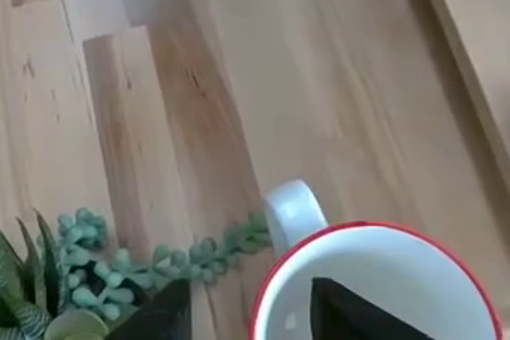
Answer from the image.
1. If the image were rotated 90 degrees counterclockwise, would the white mug near x=377, y=258 be below or above the small plant near x=36, y=307?
above
2. If this photo were rotated 90 degrees counterclockwise, would the small plant near x=36, y=307 be below or above the white mug near x=377, y=258?
below
